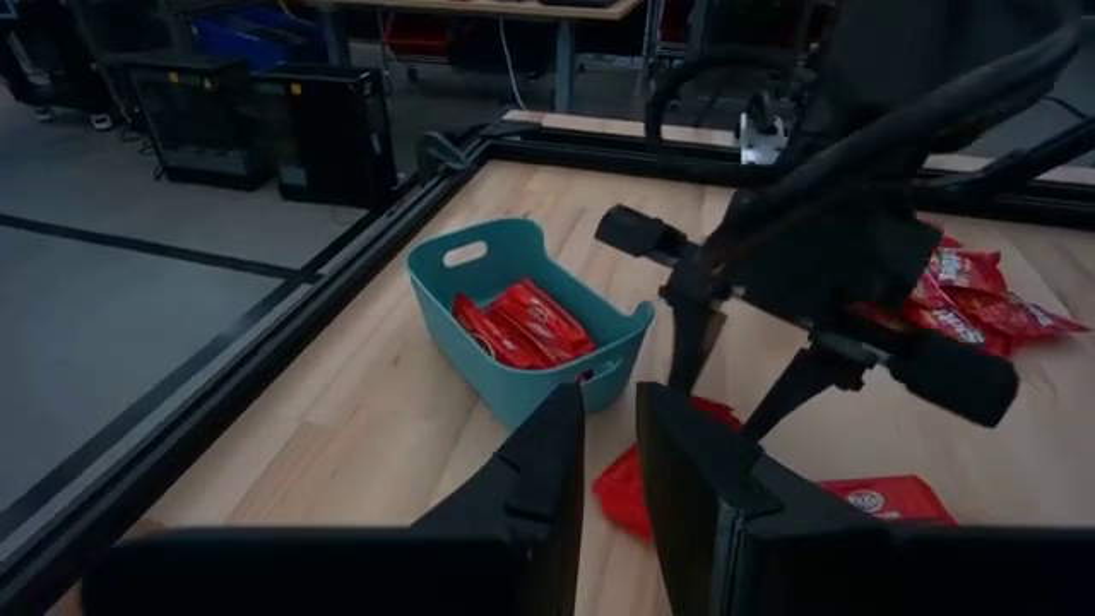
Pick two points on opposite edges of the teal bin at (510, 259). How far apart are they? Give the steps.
Actual size: about 15.9 cm
Edge pixels: (412, 249), (620, 394)
Size in the image = sqrt((620 - 412)^2 + (394 - 249)^2) = 254 px
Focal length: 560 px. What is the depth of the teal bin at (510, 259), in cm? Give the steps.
Distance = focal length * actual size / size in the image = 560 * 15.9 / 254 = 35.1 cm
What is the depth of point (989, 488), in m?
0.29
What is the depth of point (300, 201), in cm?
237.0
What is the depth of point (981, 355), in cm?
21.3
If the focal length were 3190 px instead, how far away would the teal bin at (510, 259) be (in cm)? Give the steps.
Distance = focal length * actual size / size in the image = 3190 * 15.9 / 254 = 199.7 cm
